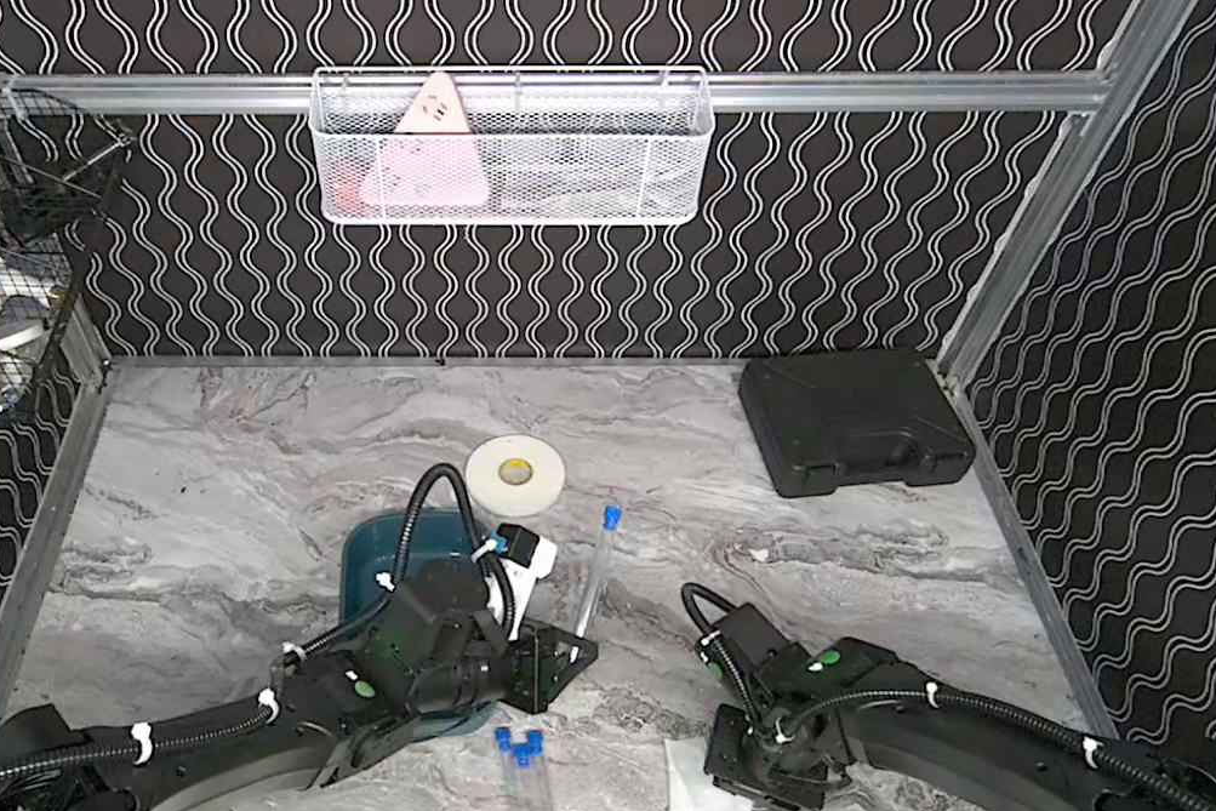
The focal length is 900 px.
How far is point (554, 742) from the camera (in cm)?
90.3
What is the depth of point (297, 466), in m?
1.128
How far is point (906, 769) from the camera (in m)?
0.586
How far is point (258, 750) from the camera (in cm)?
54.2
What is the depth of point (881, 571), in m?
1.033
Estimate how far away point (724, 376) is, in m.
1.224
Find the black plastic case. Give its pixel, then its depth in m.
(826, 420), 1.110 m
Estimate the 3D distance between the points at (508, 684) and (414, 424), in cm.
50.7
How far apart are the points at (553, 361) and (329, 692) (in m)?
0.731
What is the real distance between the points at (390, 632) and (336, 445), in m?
0.525
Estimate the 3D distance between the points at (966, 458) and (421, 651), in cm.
75.3
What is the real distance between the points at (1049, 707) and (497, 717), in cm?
56.4
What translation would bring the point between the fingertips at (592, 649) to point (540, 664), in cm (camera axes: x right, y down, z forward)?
-5.3, -0.7, -9.4
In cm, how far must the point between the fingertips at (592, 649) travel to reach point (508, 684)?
11.3
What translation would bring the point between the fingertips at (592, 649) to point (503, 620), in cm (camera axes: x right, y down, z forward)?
-8.2, -4.4, -10.2
